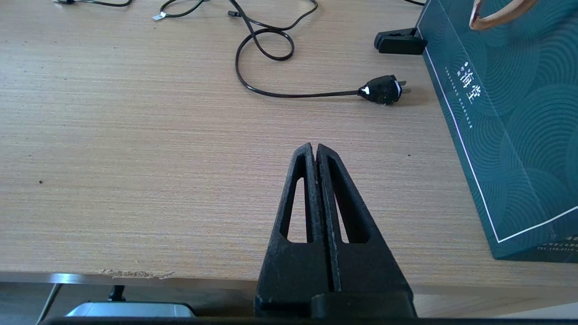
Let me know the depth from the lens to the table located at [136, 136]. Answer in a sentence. The estimated depth of the table located at [136, 136] from the camera is 0.312 m.
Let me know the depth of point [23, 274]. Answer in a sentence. The estimated depth of point [23, 274] from the camera is 0.245 m.
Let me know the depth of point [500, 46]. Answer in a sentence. The estimated depth of point [500, 46] from the camera is 0.264 m.
